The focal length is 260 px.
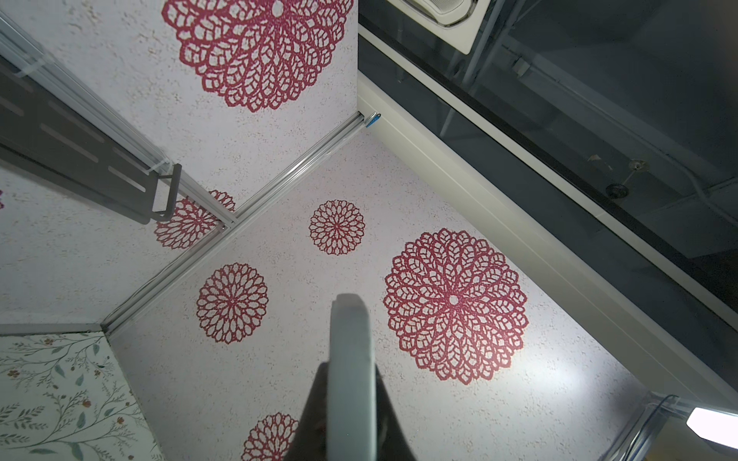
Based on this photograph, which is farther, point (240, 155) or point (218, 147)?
point (240, 155)

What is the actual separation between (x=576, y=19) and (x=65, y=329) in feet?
9.617

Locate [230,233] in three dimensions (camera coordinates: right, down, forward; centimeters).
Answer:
(-35.6, 1.4, 79.0)

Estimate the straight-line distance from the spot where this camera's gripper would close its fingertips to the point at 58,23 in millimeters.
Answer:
494

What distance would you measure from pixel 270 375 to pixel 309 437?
2.356ft

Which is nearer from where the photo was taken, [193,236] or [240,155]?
[240,155]

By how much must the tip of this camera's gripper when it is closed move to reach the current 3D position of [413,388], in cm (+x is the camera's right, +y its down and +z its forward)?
(17.0, 32.8, 55.9)

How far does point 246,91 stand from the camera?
1.774 feet

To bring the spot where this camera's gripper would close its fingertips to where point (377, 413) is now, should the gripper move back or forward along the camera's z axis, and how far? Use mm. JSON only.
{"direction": "back", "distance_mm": 27}

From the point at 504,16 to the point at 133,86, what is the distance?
195.3 cm

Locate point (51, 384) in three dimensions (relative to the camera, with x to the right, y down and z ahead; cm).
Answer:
(-56.0, 27.8, 48.8)

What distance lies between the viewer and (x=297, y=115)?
2.257ft

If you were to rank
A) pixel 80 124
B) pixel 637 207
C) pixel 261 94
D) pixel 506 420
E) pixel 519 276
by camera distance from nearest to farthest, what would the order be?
1. pixel 80 124
2. pixel 261 94
3. pixel 506 420
4. pixel 519 276
5. pixel 637 207

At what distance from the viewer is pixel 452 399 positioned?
642 mm

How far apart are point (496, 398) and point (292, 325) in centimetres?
54.5

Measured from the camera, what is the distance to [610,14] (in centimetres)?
164.8

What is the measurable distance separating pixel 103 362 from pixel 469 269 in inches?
37.34

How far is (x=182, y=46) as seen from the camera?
16.18 inches

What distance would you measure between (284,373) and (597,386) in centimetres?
78.4

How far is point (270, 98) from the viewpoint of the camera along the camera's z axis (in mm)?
594

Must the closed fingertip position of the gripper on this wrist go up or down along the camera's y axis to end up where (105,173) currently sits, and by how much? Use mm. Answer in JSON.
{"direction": "up", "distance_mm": 129}

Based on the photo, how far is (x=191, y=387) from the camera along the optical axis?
0.681 meters

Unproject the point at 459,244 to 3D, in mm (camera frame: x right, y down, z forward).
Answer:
(329, 44, 758)

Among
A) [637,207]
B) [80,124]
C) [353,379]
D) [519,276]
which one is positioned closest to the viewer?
[353,379]

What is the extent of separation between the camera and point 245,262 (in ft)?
2.541

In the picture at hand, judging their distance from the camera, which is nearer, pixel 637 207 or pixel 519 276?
pixel 519 276

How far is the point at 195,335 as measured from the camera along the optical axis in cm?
71.9
